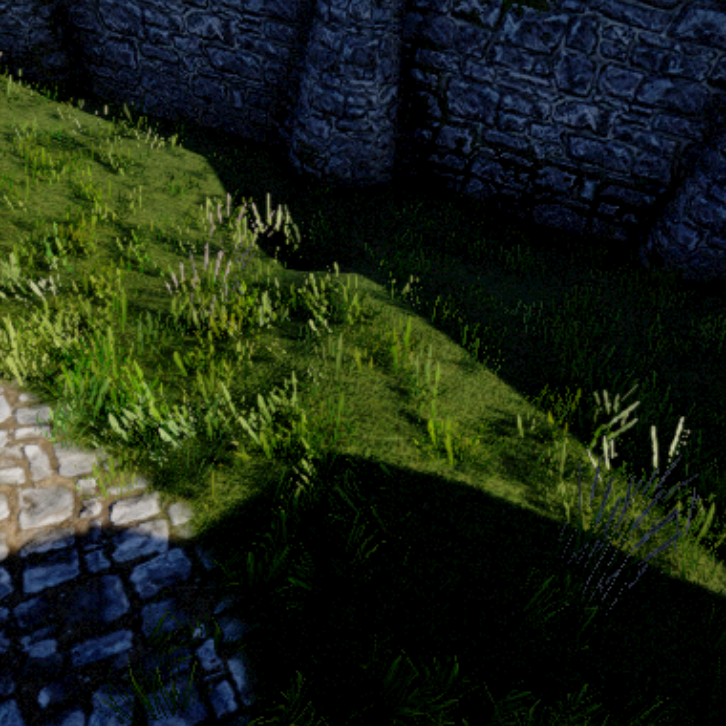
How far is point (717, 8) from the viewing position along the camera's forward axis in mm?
9610

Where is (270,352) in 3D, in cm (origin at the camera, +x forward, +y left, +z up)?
(722, 104, 15)

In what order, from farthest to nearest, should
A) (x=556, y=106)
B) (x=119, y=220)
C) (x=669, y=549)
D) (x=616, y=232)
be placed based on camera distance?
(x=616, y=232) > (x=556, y=106) > (x=119, y=220) > (x=669, y=549)

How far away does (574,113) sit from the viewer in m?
11.7

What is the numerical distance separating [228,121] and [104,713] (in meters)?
13.5

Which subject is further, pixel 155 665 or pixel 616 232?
pixel 616 232

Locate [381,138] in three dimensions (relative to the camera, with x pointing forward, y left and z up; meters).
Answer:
(12.50, -0.42, 4.74)

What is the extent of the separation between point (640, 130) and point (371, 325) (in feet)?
25.2

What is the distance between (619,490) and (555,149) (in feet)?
28.7

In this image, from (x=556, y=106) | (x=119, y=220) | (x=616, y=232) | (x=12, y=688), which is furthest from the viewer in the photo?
(x=616, y=232)

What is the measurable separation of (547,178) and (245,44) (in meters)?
7.34

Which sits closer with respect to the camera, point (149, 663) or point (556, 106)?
point (149, 663)

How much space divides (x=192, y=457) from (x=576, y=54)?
10187 millimetres

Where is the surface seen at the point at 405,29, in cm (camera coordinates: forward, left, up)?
(1186, -90, 678)

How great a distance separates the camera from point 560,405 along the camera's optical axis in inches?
283

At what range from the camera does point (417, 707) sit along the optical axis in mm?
4223

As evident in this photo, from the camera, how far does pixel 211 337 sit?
6.85 m

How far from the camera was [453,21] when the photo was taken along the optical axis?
11.4 m

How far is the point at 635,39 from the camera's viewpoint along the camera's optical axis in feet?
34.1

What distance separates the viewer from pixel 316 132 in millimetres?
12385

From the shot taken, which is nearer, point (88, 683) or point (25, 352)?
point (88, 683)

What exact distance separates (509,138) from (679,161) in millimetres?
3464

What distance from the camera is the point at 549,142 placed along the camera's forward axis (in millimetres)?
12245
